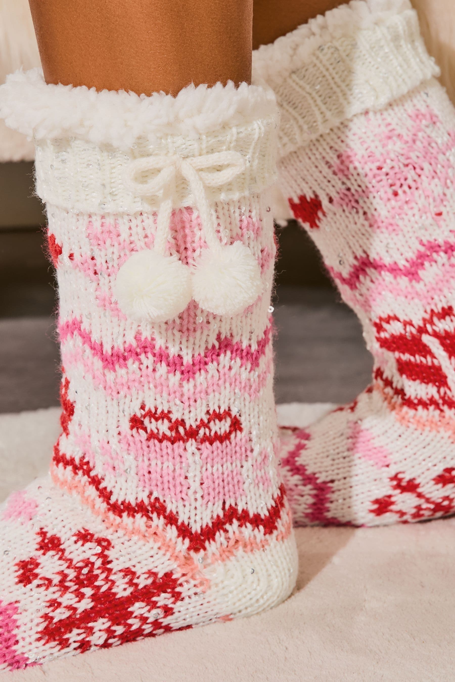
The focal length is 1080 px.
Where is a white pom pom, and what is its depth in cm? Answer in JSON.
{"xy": [153, 286], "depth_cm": 55.5}
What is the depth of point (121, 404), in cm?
61.2
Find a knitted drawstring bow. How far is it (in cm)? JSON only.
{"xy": [167, 273], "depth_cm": 55.6}
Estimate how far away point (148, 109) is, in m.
0.559
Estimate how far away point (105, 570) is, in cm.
61.7
